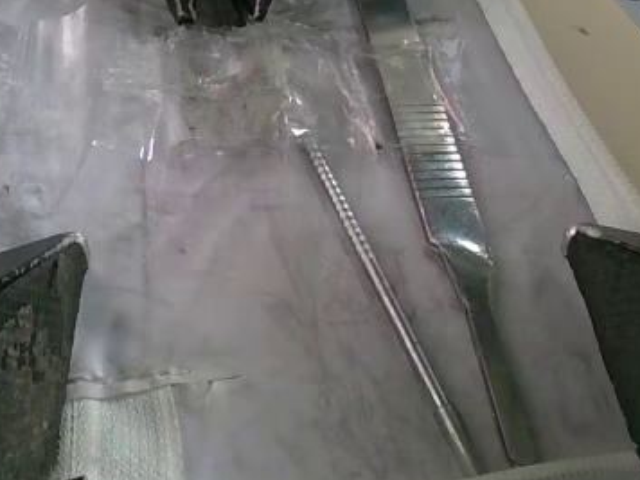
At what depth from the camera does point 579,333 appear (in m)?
0.104

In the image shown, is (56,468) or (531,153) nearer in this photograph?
(56,468)

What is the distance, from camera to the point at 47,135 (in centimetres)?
10.7

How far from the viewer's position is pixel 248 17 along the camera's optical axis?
0.427ft

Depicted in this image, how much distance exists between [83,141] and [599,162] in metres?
0.088

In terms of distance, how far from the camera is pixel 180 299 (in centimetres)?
9.6

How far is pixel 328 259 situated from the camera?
104 mm

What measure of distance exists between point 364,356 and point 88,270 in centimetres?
3.9

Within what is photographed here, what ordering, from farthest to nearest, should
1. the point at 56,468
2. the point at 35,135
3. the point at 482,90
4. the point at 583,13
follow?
1. the point at 583,13
2. the point at 482,90
3. the point at 35,135
4. the point at 56,468

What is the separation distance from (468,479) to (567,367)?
2.3cm

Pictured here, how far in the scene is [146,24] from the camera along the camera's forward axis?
12.6cm

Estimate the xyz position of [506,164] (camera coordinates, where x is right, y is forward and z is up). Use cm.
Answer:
(3.1, 12.1, 1.3)

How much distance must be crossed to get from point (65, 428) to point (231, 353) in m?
0.022

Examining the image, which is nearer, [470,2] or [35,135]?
[35,135]

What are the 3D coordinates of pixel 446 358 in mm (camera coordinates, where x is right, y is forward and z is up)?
(17, 98, -16)

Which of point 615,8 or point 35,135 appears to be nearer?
point 35,135

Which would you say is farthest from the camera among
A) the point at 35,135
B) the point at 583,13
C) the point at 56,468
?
the point at 583,13

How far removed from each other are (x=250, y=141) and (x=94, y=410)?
5.0cm

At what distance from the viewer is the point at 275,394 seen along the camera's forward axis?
0.091 meters

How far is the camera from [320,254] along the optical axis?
4.11 inches

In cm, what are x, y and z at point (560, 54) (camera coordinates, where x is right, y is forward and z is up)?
(5.1, 15.1, 4.0)

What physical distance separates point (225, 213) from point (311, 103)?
0.028m

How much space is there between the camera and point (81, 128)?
0.357 feet
